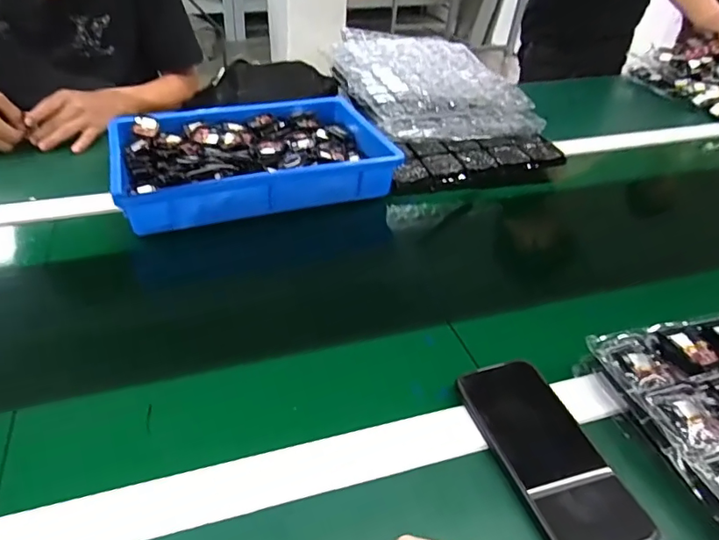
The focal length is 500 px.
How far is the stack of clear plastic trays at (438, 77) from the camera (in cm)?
87.0
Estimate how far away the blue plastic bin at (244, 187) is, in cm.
72.2
